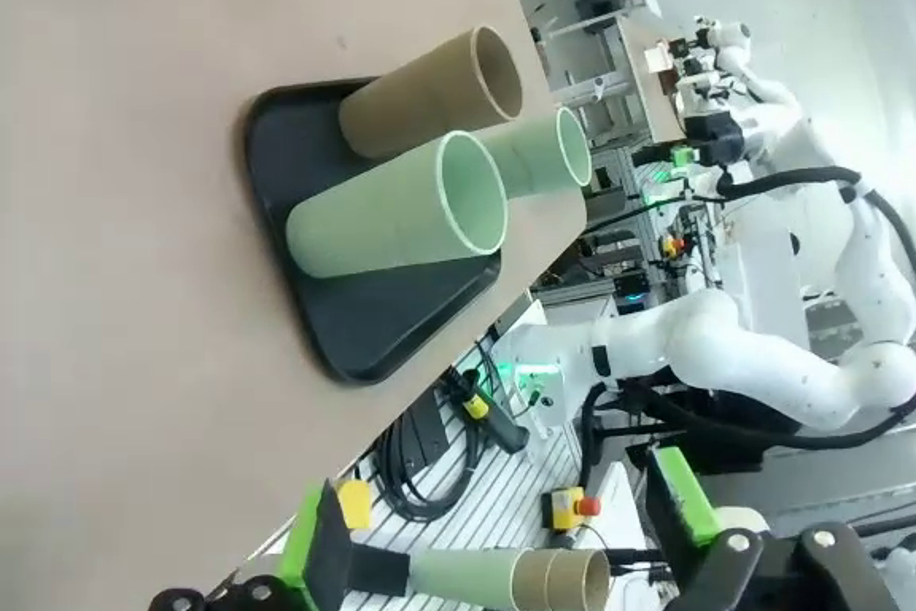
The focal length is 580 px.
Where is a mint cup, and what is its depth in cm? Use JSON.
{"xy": [430, 207], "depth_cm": 35.9}
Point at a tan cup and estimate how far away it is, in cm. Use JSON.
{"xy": [465, 85], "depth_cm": 44.0}
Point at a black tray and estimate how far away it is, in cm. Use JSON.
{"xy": [366, 320], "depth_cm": 50.0}
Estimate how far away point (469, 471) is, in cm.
83.1
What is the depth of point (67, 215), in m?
0.273
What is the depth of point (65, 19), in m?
0.276
